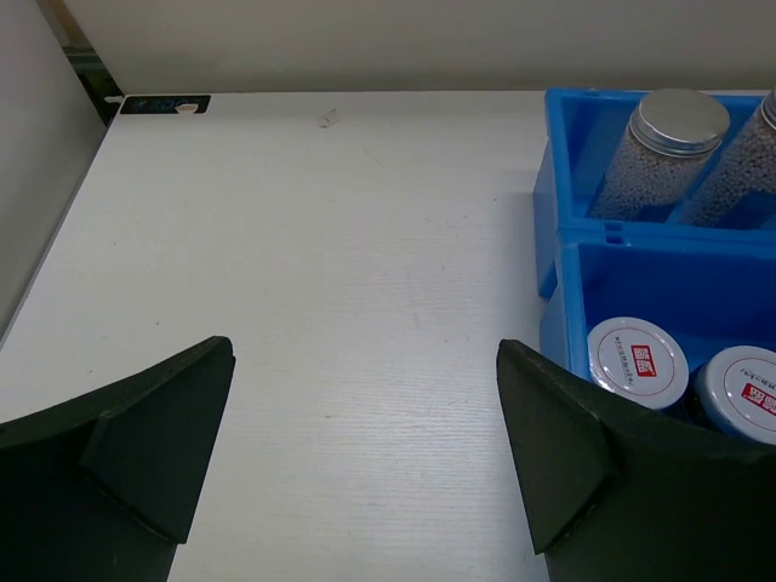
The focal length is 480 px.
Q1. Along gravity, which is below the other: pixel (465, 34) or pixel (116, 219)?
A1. pixel (116, 219)

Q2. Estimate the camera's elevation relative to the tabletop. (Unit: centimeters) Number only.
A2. 37.3

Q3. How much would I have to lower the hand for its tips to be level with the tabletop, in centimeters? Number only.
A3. 23.6

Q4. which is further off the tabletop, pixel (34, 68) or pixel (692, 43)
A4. pixel (34, 68)

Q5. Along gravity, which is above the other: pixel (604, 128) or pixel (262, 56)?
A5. pixel (604, 128)

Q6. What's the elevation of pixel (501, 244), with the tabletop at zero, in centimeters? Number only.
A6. 0.0

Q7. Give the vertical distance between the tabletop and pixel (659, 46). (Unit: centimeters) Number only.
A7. 4.2

